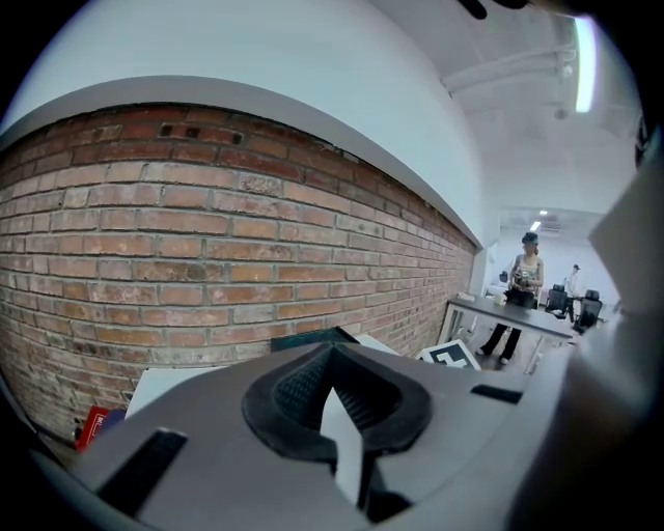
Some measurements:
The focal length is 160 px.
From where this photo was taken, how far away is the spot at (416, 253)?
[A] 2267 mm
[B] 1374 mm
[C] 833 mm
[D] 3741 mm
C

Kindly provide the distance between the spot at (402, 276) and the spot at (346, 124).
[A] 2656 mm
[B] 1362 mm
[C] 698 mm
C

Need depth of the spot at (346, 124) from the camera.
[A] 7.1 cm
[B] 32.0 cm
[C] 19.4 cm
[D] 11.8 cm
B

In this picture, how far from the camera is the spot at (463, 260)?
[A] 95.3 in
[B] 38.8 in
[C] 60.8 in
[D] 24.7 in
C

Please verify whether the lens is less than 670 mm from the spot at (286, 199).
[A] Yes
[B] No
A

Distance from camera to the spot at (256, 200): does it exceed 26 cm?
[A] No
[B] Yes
B

